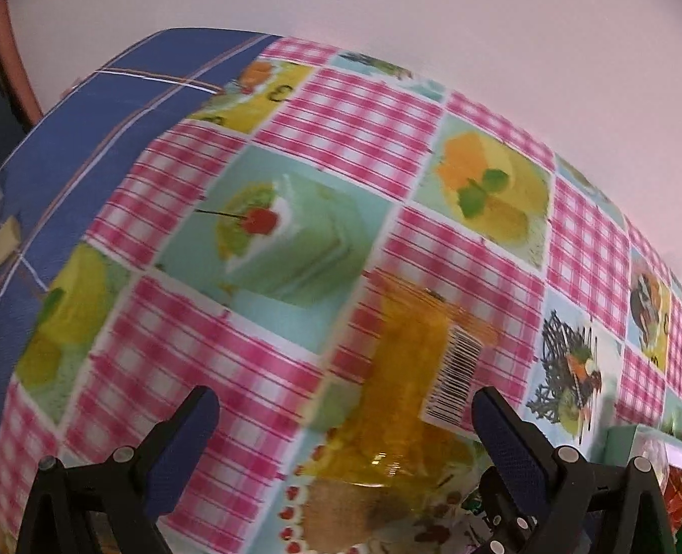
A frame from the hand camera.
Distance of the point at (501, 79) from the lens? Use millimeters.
233 mm
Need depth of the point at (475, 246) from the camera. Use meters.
0.20 m
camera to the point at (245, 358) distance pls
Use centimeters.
15 cm
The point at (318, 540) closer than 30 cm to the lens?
yes
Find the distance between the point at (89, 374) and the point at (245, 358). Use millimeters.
101 mm
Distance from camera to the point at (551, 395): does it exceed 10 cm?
yes
